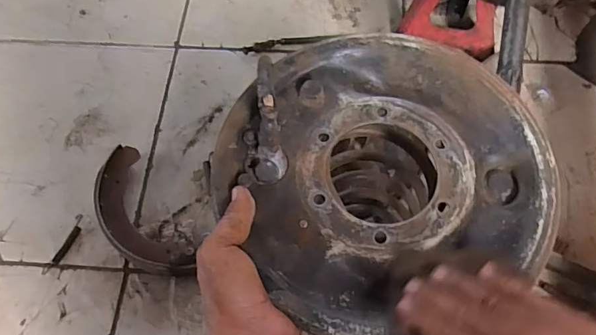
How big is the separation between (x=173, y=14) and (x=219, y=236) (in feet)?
2.135

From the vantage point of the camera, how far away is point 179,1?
886 millimetres

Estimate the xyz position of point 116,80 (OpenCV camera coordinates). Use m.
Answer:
(-0.307, -0.148, 0.810)

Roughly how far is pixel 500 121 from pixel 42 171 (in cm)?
65.5

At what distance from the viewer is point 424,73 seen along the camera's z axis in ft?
1.444

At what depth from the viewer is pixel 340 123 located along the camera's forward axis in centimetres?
41.2

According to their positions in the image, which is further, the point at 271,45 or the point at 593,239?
the point at 271,45

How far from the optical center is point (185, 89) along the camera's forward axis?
2.636 ft

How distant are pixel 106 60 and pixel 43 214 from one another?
28.4cm

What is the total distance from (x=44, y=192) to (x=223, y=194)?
466 mm

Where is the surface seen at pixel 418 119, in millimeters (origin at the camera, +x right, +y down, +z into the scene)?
(104, -41, 411)

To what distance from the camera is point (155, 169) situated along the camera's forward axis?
74.5cm

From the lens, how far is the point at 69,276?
67.3cm

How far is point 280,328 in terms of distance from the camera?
0.328 m

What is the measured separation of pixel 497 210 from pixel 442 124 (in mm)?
85

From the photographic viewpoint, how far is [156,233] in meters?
0.697

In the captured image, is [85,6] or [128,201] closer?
[128,201]

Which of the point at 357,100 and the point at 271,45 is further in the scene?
the point at 271,45

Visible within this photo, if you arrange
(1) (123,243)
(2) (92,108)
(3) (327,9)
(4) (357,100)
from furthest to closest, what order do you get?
(3) (327,9), (2) (92,108), (1) (123,243), (4) (357,100)

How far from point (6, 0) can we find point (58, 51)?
0.551ft

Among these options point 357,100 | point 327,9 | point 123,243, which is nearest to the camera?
point 357,100

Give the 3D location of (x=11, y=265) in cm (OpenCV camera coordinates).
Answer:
(-41.2, 14.1, 68.5)

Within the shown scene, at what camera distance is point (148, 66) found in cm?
82.0
